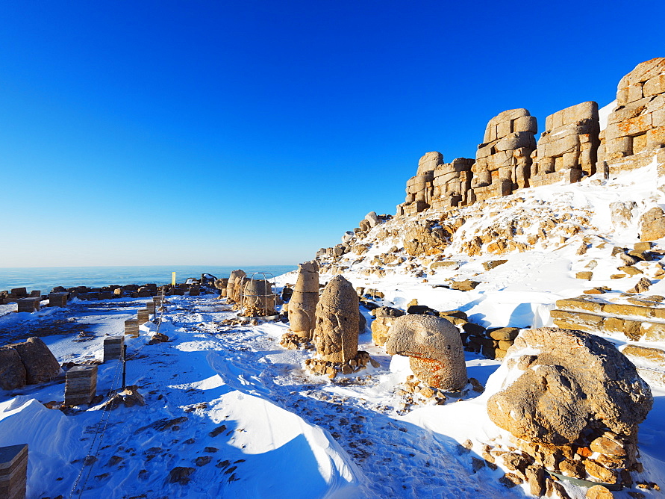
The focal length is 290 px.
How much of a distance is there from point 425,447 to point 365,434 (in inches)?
32.5

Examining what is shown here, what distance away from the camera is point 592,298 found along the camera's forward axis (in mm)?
7329

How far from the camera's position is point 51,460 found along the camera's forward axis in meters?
3.18

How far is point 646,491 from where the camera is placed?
2.83 meters

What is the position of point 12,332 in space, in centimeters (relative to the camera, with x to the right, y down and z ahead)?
(-1265, 326, 1085)

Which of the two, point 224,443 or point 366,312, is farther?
point 366,312

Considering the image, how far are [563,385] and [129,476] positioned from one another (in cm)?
483

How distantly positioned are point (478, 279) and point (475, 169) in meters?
13.9

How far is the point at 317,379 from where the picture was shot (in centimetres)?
648

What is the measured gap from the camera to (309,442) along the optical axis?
3.47 meters

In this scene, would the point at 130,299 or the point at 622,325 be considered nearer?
the point at 622,325

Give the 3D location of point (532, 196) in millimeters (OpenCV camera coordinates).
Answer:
(11875, -3169, 17861)

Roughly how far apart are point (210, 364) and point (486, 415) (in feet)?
18.6

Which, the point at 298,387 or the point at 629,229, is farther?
the point at 629,229

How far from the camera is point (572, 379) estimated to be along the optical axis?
3212 mm

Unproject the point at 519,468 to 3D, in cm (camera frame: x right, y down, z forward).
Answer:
(196, 232, 316)

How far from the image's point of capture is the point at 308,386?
20.0 feet

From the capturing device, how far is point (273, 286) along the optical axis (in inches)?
701

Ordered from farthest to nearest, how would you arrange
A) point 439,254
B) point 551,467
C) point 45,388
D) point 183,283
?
point 183,283, point 439,254, point 45,388, point 551,467

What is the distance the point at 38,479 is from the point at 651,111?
24.1 meters

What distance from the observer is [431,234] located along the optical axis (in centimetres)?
1892

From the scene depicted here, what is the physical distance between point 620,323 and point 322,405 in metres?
5.91

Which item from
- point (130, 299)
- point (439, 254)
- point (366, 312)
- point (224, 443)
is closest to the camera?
point (224, 443)
